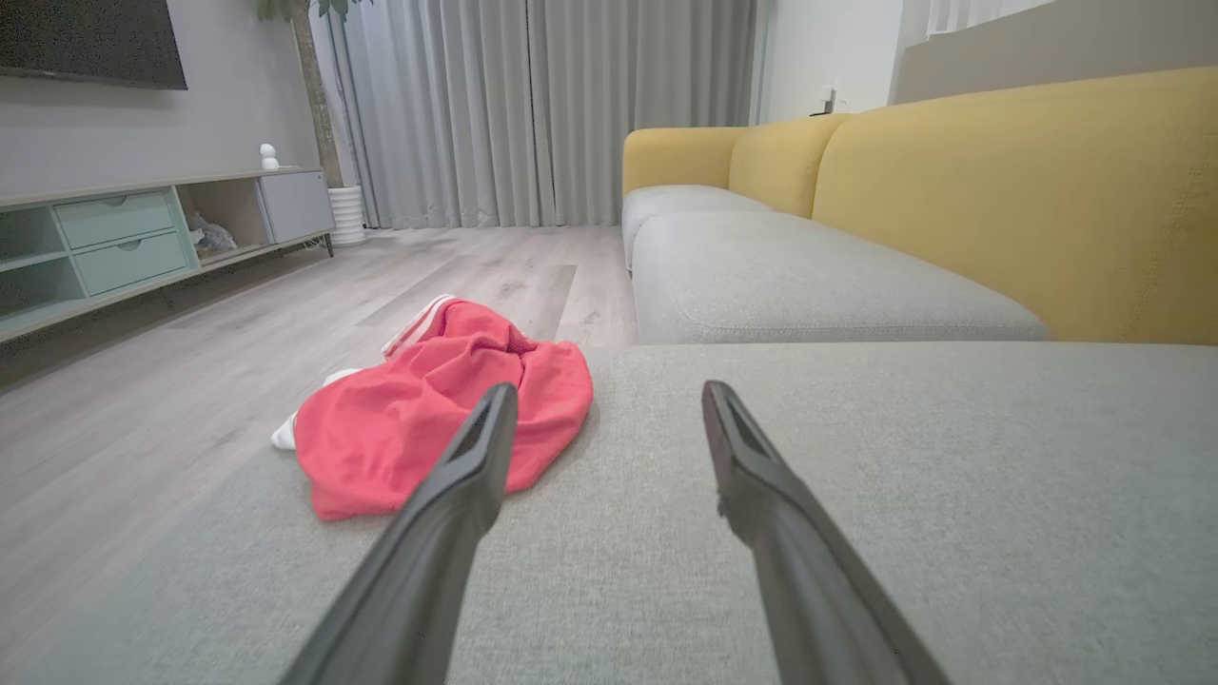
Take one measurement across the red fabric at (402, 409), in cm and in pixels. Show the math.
Physical span ≈ 19.7 cm
Opposite edges: (295, 428), (589, 377)
Span in pixels = √((589 − 295)² + (428 − 377)²) = 298 px
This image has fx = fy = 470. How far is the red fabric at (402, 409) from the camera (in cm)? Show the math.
Depth = focal length × physical span / span in pixels = 470 × 19.7 / 298 = 31.1 cm
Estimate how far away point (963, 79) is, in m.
1.291
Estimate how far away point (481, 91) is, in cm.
335.6
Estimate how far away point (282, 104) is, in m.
2.716
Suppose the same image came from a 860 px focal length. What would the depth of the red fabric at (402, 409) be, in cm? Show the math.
Depth = focal length × physical span / span in pixels = 860 × 19.7 / 298 = 56.9 cm
